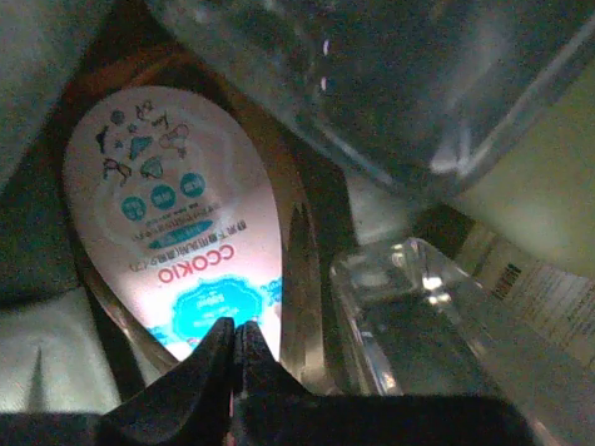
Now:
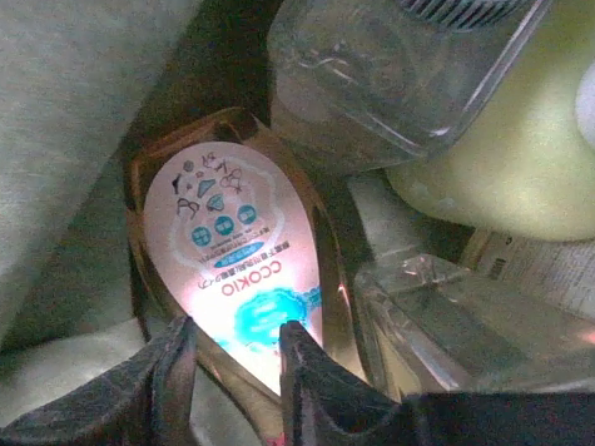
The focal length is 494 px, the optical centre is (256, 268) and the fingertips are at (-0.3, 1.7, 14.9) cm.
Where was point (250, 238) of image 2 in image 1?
[196, 215]
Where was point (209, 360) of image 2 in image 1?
[144, 352]
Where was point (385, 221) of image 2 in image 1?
[377, 193]
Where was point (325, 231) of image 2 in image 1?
[296, 205]
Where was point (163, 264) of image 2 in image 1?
[87, 239]
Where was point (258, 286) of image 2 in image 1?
[204, 274]
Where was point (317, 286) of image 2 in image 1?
[278, 277]
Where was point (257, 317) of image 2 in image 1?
[201, 310]
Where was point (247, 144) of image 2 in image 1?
[198, 92]
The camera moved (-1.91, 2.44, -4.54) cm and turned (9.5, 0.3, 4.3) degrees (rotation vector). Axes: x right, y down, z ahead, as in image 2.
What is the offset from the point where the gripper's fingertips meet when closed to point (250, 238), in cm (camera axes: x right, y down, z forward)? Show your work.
Same point in image 1: (196, 215)
Lens distortion: small
Without the rotation = (196, 215) rotated by (-9.5, -0.3, -4.3) degrees = (193, 302)
Disparity in y = 302 - 238 = 64 px
Pixels from centre = 302 - 268 = 34 px
Depth = (focal length * move down - pixels from centre * move ahead) / disparity = (494 * 2.44 - 34 * (-4.54)) / 64 = (1205.36 - (-154.36)) / 64 = 1359.72 / 64 = 21.2 cm
Right of the camera = (x - centre x) * depth / focal length = (250 - 256) * 21.2 / 494 = -0.3 cm
Down from the camera = (y - centre y) * depth / focal length = (238 - 268) * 21.2 / 494 = -1.3 cm
From the fingertips = (right, down, depth) - fingertips = (-0.3, -1.3, 21.2) - (-0.3, 1.7, 14.9) = (0.0, -3.0, 6.3) cm
Between the fingers? no
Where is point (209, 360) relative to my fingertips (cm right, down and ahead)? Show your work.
Same point in image 1: (144, 352)
Lens distortion: small
Without the rotation = (144, 352) rotated by (-9.5, -0.3, -4.3) degrees = (146, 448)
Disparity in y = 448 - 360 = 88 px
Pixels from centre = 448 - 268 = 180 px
Depth = (focal length * move down - pixels from centre * move ahead) / disparity = (494 * 2.44 - 180 * (-4.54)) / 88 = (1205.36 - (-817.2)) / 88 = 2022.56 / 88 = 23.0 cm
Right of the camera = (x - centre x) * depth / focal length = (209 - 256) * 23.0 / 494 = -2.2 cm
Down from the camera = (y - centre y) * depth / focal length = (360 - 268) * 23.0 / 494 = 4.3 cm
From the fingertips = (right, down, depth) - fingertips = (-2.2, 4.3, 23.0) - (-0.3, 1.7, 14.9) = (-1.9, 2.6, 8.1) cm
Between the fingers? no
